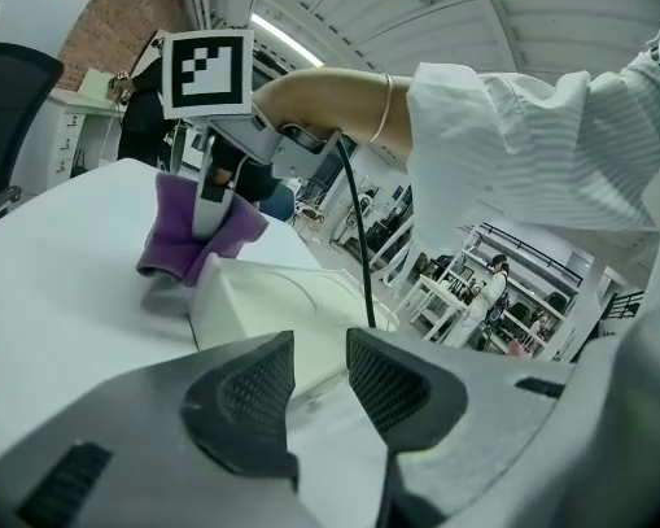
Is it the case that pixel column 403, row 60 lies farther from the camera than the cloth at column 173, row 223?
yes
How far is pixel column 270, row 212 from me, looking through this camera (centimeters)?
171.4 centimeters
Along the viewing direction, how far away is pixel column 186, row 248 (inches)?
6.9 inches
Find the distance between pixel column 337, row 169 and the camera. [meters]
4.823 meters
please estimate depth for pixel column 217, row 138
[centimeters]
12.0 centimeters
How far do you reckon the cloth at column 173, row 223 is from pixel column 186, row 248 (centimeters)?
3.0 centimeters
